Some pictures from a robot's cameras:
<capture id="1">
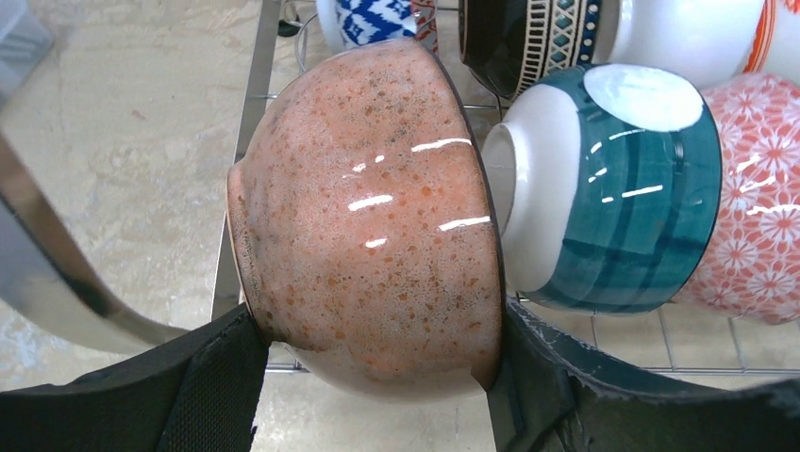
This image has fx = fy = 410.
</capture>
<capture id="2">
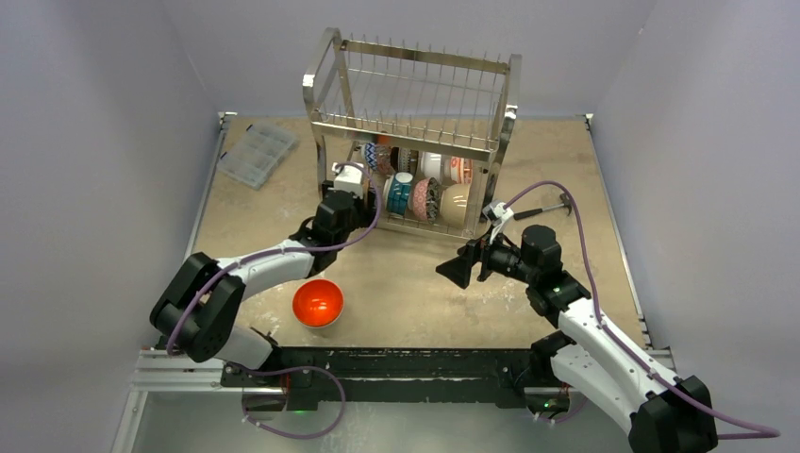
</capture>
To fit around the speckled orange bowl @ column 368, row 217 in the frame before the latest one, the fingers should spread 6.6cm.
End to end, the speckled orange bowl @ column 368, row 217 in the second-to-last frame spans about 9.4cm.
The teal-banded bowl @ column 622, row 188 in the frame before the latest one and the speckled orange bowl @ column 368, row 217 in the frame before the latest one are 9.4cm apart.
